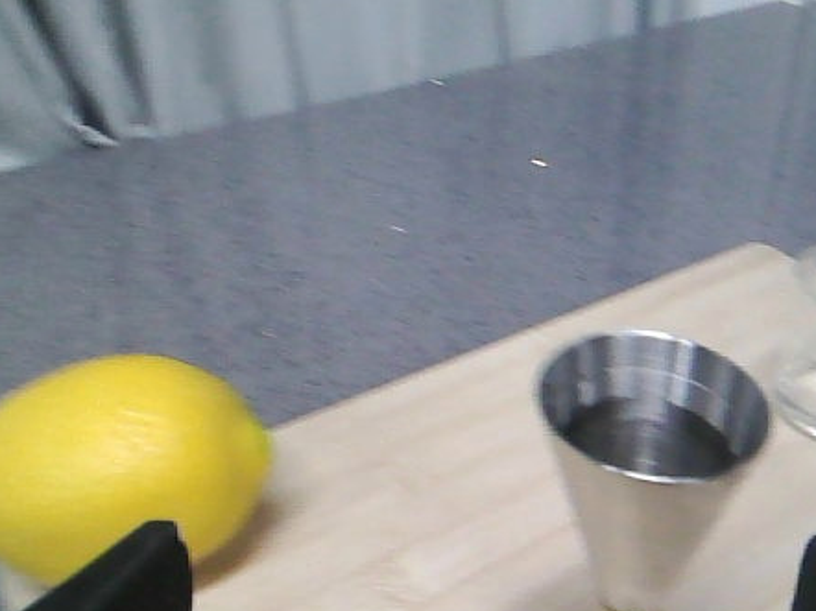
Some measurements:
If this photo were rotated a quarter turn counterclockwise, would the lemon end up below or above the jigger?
below

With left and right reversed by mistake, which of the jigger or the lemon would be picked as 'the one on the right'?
the lemon

